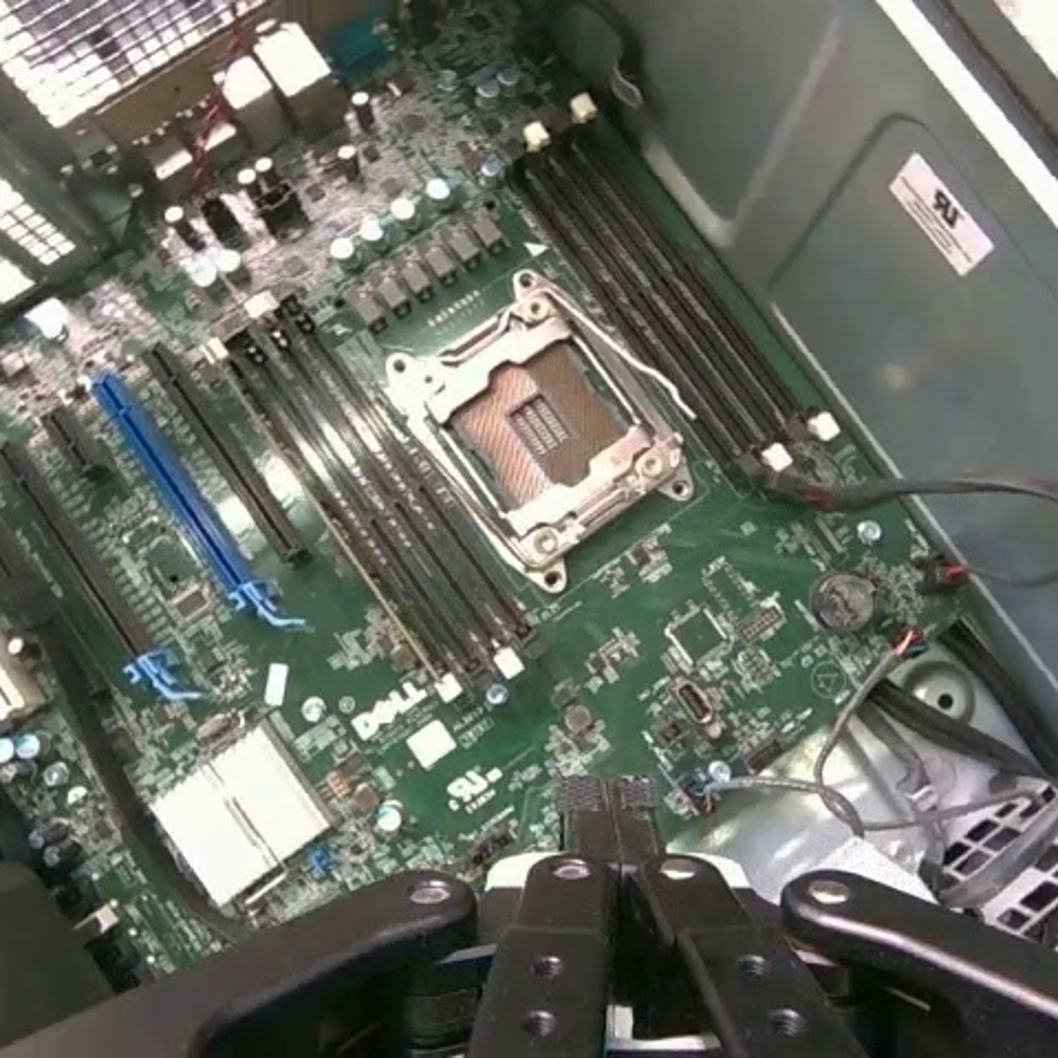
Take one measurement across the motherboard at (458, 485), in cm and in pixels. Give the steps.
Actual size ≈ 31.2 cm
Opposite edges: (28, 817), (728, 277)
Size in the image = √((728 − 28)² + (817 − 277)²) = 884 px
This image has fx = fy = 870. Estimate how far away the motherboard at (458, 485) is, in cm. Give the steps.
Depth = focal length × actual size ÷ size in the image = 870 × 31.2 ÷ 884 = 30.7 cm
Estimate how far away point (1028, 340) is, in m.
0.213
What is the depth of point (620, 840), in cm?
13.1
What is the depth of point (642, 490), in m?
0.307
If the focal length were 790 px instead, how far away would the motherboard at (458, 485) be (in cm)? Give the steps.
Depth = focal length × actual size ÷ size in the image = 790 × 31.2 ÷ 884 = 27.9 cm
